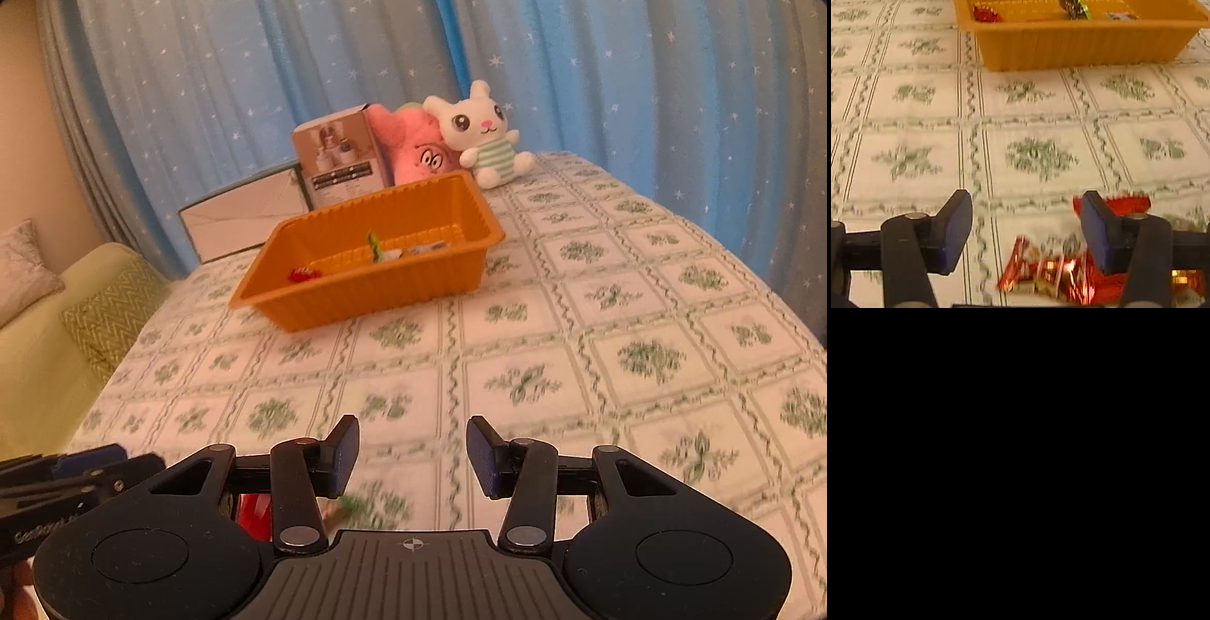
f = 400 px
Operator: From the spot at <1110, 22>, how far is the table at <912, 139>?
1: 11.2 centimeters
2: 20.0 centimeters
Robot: 2
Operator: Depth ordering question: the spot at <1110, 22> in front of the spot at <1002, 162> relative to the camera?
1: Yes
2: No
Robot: 2
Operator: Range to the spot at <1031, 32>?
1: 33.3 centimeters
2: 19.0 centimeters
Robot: 1
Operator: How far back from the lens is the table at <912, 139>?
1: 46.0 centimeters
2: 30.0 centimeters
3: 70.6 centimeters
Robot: 2
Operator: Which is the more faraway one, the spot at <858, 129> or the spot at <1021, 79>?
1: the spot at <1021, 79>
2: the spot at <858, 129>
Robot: 1
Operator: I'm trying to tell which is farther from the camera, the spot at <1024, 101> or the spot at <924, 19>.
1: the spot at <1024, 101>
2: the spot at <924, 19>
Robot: 2
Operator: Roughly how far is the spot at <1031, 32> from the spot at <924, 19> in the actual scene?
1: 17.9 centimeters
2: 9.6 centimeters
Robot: 1
